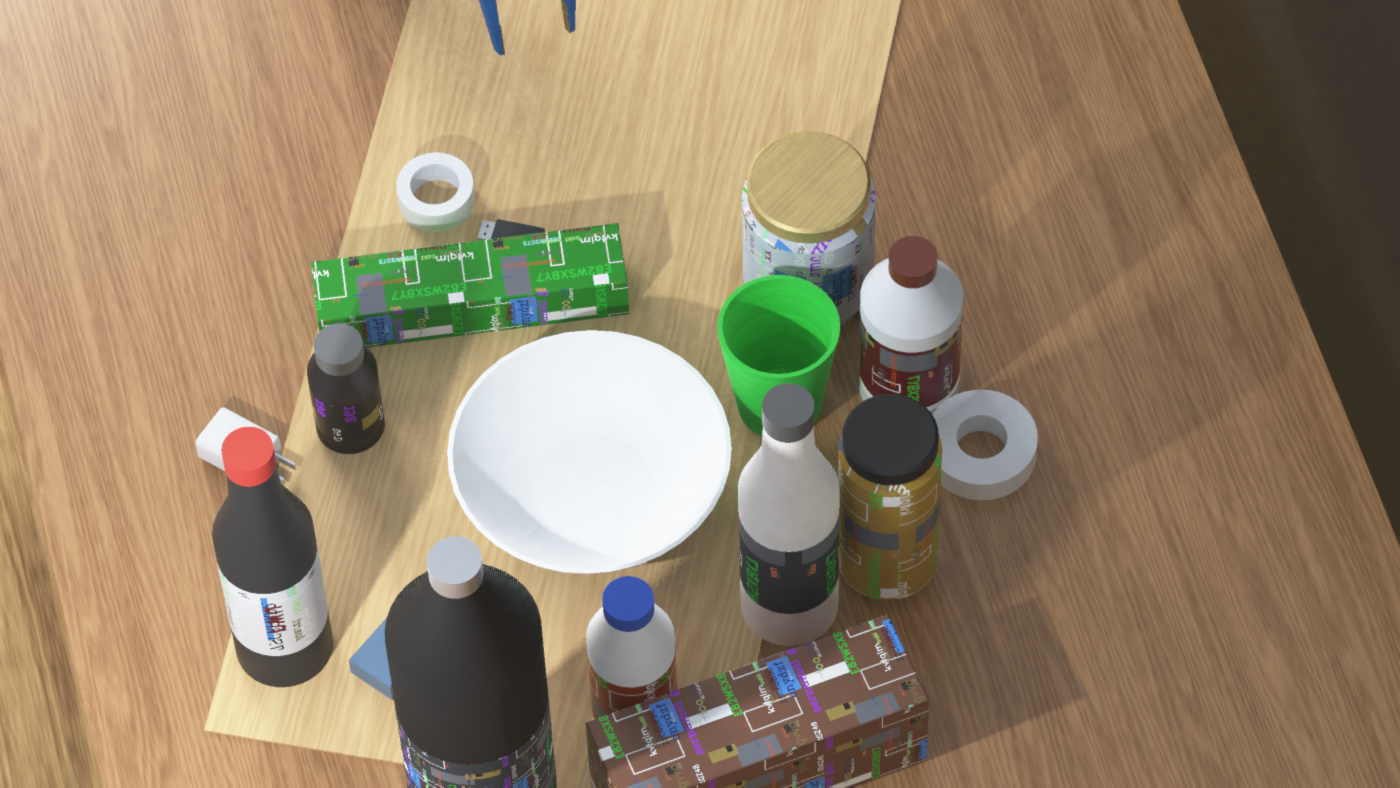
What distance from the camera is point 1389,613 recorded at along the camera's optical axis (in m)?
2.971

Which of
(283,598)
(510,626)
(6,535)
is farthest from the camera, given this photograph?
(6,535)

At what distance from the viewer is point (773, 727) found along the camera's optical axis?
2849 mm

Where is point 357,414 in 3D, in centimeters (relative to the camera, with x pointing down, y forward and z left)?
(1.3, 300.7, 21.2)

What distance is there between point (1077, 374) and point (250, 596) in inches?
22.03

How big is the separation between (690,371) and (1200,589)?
343 mm

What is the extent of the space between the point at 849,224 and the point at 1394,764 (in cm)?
46.9

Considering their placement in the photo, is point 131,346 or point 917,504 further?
point 131,346

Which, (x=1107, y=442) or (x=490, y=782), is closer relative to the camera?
(x=490, y=782)

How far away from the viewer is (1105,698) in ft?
9.658

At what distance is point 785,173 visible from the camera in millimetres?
3011

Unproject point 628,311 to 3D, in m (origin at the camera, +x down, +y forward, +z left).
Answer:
(-0.053, 3.092, 0.046)

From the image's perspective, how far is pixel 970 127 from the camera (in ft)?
10.398

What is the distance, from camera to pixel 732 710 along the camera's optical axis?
2.856 m

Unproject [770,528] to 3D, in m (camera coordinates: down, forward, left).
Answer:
(0.079, 2.849, -0.041)

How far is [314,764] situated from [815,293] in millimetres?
423

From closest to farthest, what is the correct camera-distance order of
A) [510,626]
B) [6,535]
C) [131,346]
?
1. [510,626]
2. [131,346]
3. [6,535]

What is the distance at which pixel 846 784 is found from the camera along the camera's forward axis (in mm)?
2907

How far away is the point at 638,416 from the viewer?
3.042 meters

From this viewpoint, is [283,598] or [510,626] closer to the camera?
[510,626]

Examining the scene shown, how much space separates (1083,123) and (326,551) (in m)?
0.578

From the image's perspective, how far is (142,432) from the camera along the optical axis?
305.7 cm

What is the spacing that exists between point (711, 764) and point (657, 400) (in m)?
0.293
